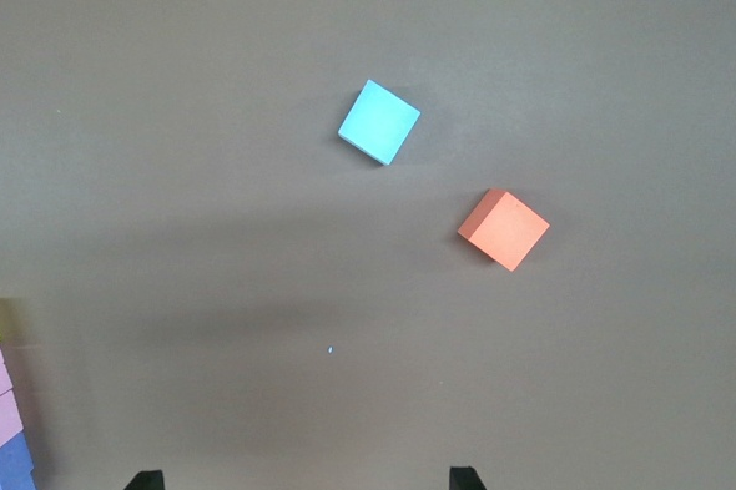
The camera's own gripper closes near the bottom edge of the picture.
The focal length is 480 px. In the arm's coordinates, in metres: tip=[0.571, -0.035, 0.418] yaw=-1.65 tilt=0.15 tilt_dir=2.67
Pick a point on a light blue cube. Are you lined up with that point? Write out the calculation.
Light blue cube: at (377, 122)
Going straight down, the gripper lands at: (347, 260)
Offset right in the image ≈ 0.033 m
Offset up in the image ≈ 0.148 m
Image right, in the arm's axes = (cos(yaw), sin(yaw)) = (cos(-1.65), sin(-1.65)) = (-0.079, -0.997)
Image up, in the arm's axes = (-sin(yaw), cos(yaw)) = (0.997, -0.079)
Move = offset right × image right + offset up × image up = 0.033 × (-0.079, -0.997) + 0.148 × (0.997, -0.079) = (0.145, -0.045) m
New position = tip + move = (0.571, -0.035) + (0.145, -0.045) = (0.716, -0.080) m
Length of the move = √(0.145² + (-0.045)²) = 0.152 m
Lined up (within 0.02 m)? 0.152 ≥ 0.02, so no
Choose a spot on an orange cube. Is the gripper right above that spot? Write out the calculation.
Orange cube: at (504, 228)
Going straight down, the gripper lands at: (347, 260)
Offset right in the image ≈ 0.165 m
Offset up in the image ≈ 0.042 m
Image right, in the arm's axes = (cos(yaw), sin(yaw)) = (cos(-1.65), sin(-1.65)) = (-0.079, -0.997)
Image up, in the arm's axes = (-sin(yaw), cos(yaw)) = (0.997, -0.079)
Move = offset right × image right + offset up × image up = 0.165 × (-0.079, -0.997) + 0.042 × (0.997, -0.079) = (0.029, -0.168) m
New position = tip + move = (0.571, -0.035) + (0.029, -0.168) = (0.600, -0.203) m
Length of the move = √(0.029² + (-0.168)²) = 0.170 m
Lined up (within 0.02 m)? 0.170 ≥ 0.02, so no
